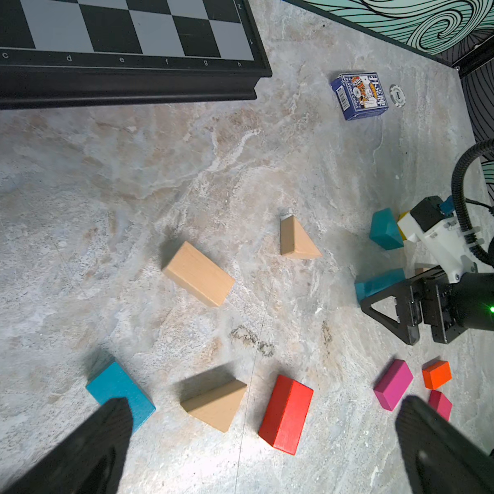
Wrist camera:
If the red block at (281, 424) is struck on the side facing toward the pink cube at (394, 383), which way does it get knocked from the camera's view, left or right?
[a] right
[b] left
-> [b]
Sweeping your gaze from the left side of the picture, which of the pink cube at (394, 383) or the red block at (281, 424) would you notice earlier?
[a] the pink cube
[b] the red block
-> [b]
